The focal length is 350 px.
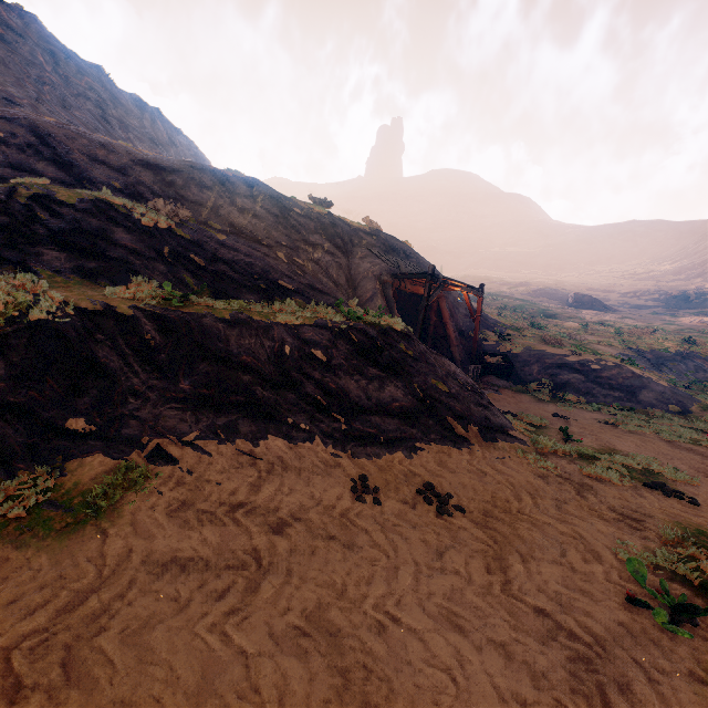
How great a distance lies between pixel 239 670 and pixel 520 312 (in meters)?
45.2

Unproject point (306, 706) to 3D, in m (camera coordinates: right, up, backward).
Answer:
(-0.31, -2.35, -2.36)

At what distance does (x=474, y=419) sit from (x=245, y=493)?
214 inches

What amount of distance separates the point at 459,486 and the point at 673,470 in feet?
19.4

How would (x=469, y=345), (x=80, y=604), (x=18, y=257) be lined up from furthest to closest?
(x=469, y=345) > (x=18, y=257) > (x=80, y=604)

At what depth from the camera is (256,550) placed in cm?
376

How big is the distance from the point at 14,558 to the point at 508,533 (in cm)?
539

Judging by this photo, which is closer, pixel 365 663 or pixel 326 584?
pixel 365 663

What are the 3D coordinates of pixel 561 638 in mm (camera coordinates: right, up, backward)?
(1842, -2530, -3145)

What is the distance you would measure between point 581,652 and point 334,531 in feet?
8.28

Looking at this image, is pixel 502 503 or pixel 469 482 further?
pixel 469 482

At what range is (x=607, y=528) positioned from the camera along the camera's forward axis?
17.1 feet

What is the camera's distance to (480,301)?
18031mm

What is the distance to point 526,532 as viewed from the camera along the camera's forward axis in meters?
4.83

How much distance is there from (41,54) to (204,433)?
36.0 metres

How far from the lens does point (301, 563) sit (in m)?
3.69

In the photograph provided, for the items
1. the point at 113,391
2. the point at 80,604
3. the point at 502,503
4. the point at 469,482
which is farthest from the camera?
the point at 469,482

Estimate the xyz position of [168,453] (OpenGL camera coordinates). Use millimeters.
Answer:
(-2488, -1330, -4754)

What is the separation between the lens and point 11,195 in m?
7.95

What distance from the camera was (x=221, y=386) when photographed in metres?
6.07

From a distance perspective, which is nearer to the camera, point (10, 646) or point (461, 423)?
point (10, 646)

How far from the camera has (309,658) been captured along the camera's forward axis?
8.84 ft

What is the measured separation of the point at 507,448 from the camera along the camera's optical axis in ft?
25.1
